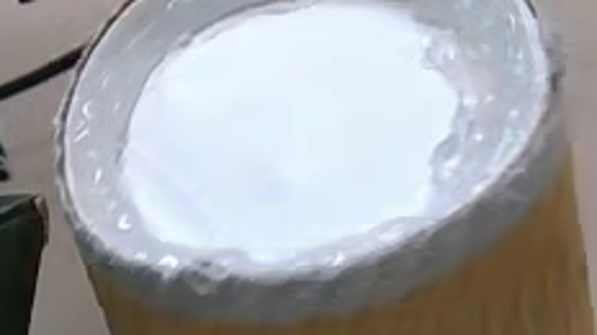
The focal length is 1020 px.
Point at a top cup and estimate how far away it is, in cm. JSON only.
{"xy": [333, 300], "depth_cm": 10.0}
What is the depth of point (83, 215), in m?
0.112
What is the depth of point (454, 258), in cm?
10.1
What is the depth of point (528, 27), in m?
0.122
